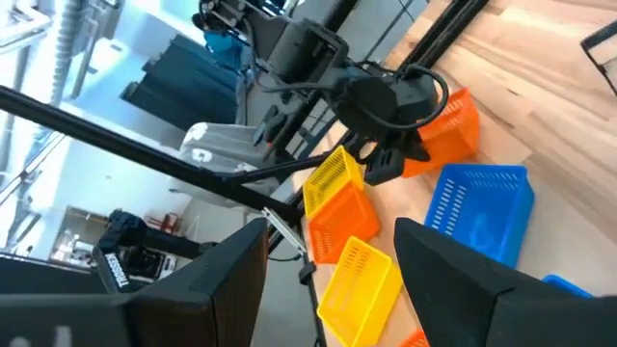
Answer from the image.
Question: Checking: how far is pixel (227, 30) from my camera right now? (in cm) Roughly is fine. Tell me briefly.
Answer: About 42 cm from the camera.

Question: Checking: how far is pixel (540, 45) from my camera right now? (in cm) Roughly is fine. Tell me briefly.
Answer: About 46 cm from the camera.

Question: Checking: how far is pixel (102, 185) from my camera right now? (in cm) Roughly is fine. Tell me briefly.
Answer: About 465 cm from the camera.

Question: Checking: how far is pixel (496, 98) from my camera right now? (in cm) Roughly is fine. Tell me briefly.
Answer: About 49 cm from the camera.

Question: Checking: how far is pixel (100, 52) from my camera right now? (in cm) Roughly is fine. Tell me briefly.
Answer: About 439 cm from the camera.

